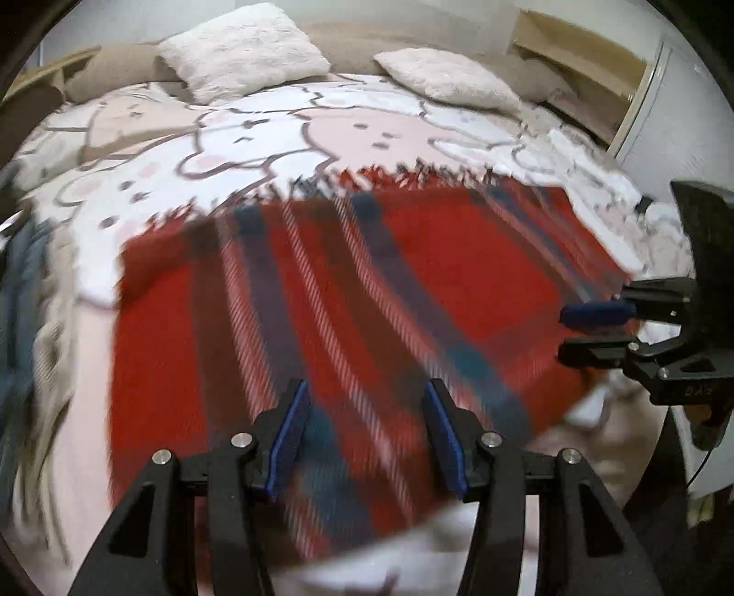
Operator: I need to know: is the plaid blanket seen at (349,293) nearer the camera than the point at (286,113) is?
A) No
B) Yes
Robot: B
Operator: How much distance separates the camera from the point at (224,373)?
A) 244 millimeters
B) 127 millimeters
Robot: B
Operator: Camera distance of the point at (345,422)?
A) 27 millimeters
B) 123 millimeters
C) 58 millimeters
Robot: B
